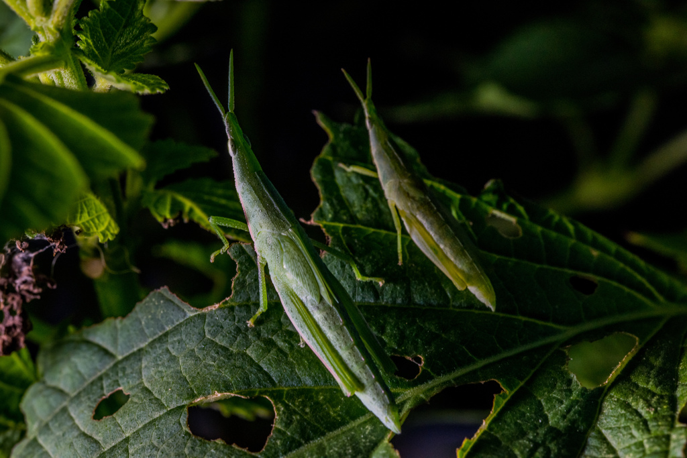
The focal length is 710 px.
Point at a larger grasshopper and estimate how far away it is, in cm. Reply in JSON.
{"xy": [303, 279], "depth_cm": 7.5}
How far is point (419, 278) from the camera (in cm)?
7.6
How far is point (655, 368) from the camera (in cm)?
7.1
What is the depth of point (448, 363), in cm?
7.0
